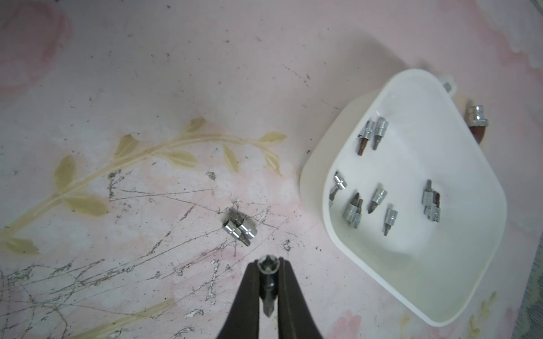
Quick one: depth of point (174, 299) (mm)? 180 mm
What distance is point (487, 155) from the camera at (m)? 0.311 m
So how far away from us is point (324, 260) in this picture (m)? 0.230 m
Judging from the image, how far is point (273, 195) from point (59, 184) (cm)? 17.5 cm
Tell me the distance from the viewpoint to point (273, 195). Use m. 0.201 m
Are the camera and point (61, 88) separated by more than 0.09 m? yes
